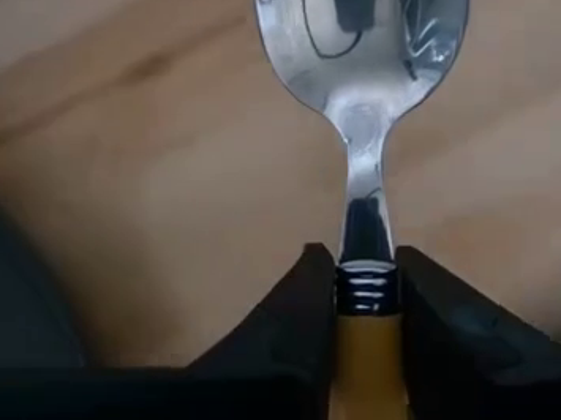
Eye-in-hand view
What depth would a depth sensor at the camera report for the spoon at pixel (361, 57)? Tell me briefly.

Maybe 8.8 centimeters.

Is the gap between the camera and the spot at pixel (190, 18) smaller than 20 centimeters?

yes

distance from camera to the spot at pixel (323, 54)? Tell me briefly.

I'd estimate 9.0 centimeters.

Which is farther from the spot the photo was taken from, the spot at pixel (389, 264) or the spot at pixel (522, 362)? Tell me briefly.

The more distant is the spot at pixel (389, 264).

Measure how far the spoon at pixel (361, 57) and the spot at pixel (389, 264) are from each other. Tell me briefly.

Best guess: 3.7 centimeters.

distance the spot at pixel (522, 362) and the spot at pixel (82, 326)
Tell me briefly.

Estimated: 14.7 centimeters.

